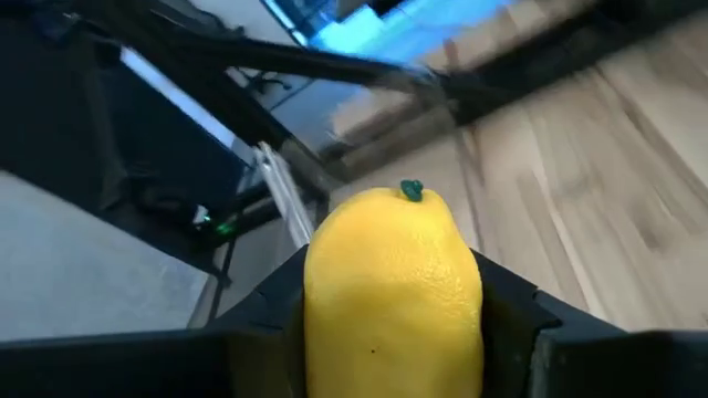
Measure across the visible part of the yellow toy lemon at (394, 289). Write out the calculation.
True size ≈ 3.8 cm
Opposite edges: (304, 289), (480, 289)
Apparent size = 480 - 304 = 176 px
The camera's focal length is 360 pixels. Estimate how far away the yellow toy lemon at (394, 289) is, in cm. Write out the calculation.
Distance from the camera = focal length × true size / apparent size = 360 × 3.8 / 176 = 7.8 cm
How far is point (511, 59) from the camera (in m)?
0.364
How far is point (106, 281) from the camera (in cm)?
173.9
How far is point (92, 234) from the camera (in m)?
1.745
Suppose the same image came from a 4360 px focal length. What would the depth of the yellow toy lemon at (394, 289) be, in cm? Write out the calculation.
Distance from the camera = focal length × true size / apparent size = 4360 × 3.8 / 176 = 94.1 cm
